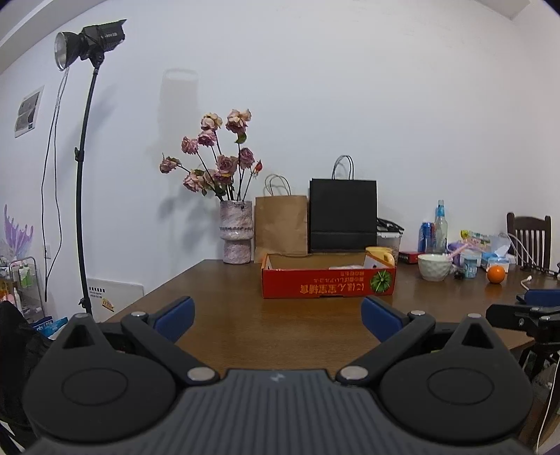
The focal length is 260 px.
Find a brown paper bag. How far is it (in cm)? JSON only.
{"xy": [280, 217], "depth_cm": 101.6}
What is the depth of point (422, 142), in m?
1.009
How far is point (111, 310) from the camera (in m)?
1.159
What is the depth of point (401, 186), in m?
1.036
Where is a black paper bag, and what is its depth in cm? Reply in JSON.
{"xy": [343, 207], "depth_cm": 95.1}
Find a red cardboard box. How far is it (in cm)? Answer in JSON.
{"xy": [288, 277], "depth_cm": 59.3}
